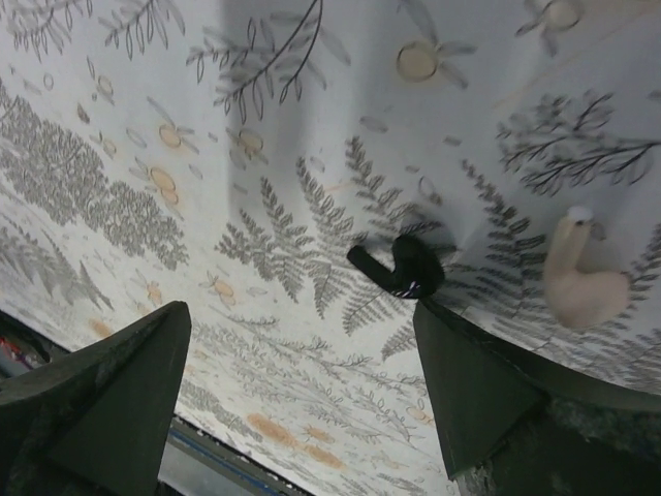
Relative to my fingertips, how far to the side is the earbud at pixel (411, 283)?
Options: left: 3.2 centimeters | right: 3.2 centimeters
=> right: 3.2 centimeters
Checking: how far is the earbud at pixel (411, 283) from my camera right now?
Options: 24.2 centimeters | 13.1 centimeters
=> 13.1 centimeters
